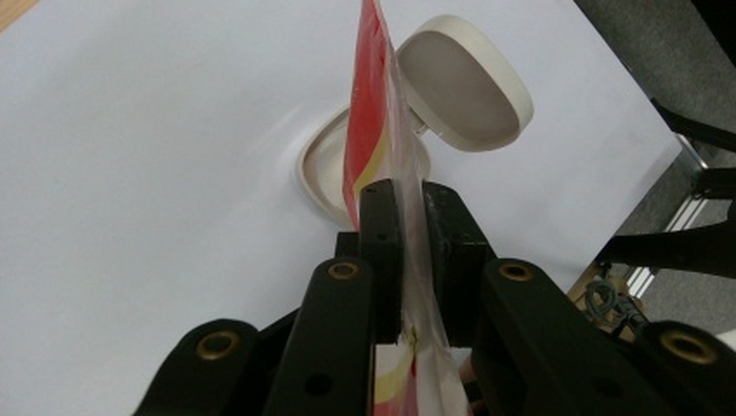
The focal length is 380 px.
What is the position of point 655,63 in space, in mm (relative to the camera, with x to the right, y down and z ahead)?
(922, -467, 1199)

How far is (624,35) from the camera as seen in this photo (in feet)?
3.811

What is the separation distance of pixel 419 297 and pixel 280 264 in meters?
0.252

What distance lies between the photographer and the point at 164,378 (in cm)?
5.3

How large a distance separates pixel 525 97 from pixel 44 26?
33.3 cm

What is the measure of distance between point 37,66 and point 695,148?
1.673 meters

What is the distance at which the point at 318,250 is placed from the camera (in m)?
0.329

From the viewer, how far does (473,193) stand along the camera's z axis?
0.361 m

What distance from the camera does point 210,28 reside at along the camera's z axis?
0.299 meters

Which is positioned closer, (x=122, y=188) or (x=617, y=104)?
(x=122, y=188)

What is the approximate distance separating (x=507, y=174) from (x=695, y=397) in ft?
1.104

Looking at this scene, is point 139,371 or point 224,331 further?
point 139,371

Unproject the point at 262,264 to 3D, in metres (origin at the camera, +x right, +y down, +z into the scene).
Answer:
(-0.089, 0.047, 0.319)

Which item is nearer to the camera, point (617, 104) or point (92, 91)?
point (92, 91)

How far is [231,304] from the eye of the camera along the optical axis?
31.4 cm

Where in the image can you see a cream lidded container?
(327,172)

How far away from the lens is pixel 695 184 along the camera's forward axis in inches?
50.76

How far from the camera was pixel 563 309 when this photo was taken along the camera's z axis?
63 mm
